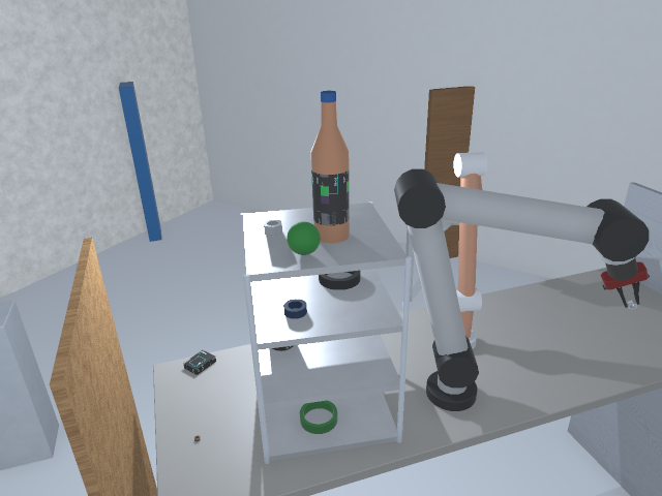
Q: Is the bottle seen at (330, 176) less than 2.3 m out from the lens? Yes or no?
A: Yes.
Q: Checking: how far is the ball seen at (303, 238) from my camera right now?
A: 0.98 m.
Q: how far the bottle seen at (330, 176) from the spot at (174, 466)
A: 0.76 m.
Q: Depth reading at the box seen at (200, 362)?
A: 1.47 m.
Q: how far between the ball seen at (303, 238) and the box seen at (200, 362)
A: 0.68 m.
